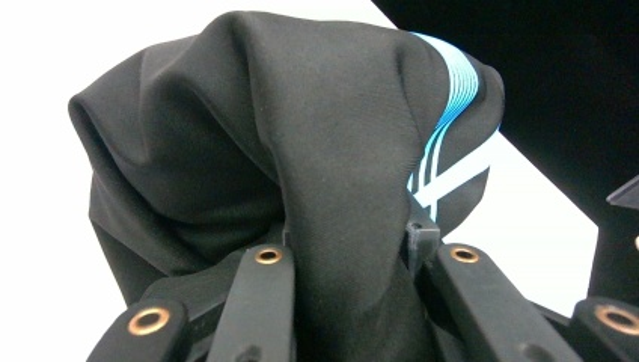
Q1. Does this frame include the cloth? Answer in JSON.
A1. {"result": true}

Q2. What's the camera's distance to the spot at pixel (565, 294)? Use cm. Answer in JSON.
A2. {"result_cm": 29.3}

